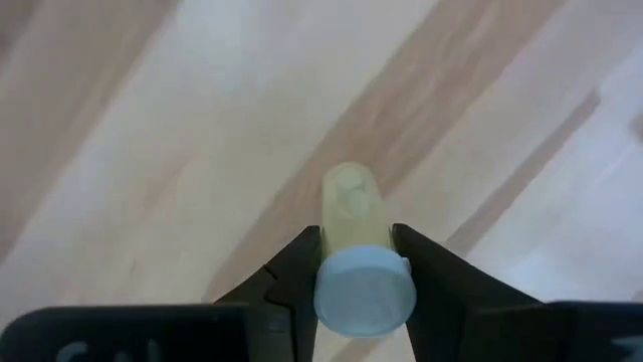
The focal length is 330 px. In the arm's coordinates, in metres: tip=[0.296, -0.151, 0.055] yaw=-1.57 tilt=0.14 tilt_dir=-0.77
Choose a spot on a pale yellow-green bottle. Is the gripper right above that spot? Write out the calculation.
Pale yellow-green bottle: at (354, 223)
Going straight down, the gripper lands at: (354, 241)
Gap right in the image ≈ -0.003 m
Gap up in the image ≈ 0.011 m
Image right, in the arm's axes = (cos(yaw), sin(yaw)) = (cos(-1.57), sin(-1.57)) = (0.001, -1.000)
Image up, in the arm's axes = (-sin(yaw), cos(yaw)) = (1.000, 0.001)
Move = gap right × image right + gap up × image up = -0.003 × (0.001, -1.000) + 0.011 × (1.000, 0.001) = (0.011, 0.003) m
New position = tip + move = (0.296, -0.151) + (0.011, 0.003) = (0.307, -0.148) m
Distance to move = √(0.011² + 0.003²) = 0.011 m
Lined up (within 0.02 m)? 0.011 < 0.02, so yes
